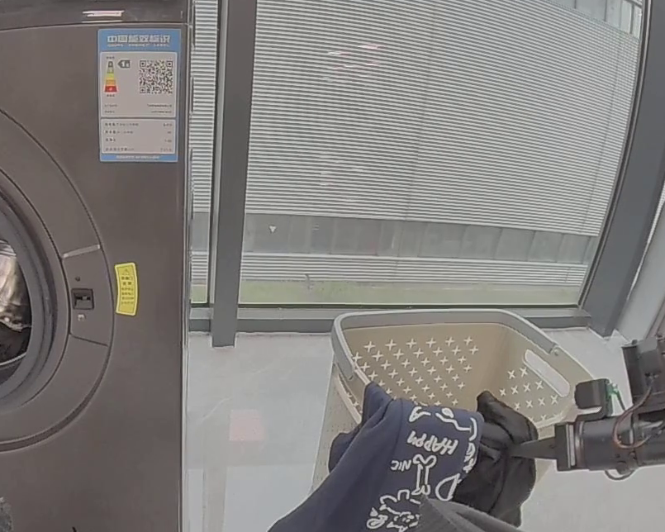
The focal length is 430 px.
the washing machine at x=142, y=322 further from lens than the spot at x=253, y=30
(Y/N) N
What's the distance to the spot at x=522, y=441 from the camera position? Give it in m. approx. 0.499 m
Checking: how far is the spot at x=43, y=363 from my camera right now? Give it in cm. approx. 37.0 cm
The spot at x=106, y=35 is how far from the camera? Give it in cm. approx. 28.0 cm
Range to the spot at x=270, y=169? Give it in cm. approx. 113.5 cm
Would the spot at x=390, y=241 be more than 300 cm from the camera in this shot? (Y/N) N
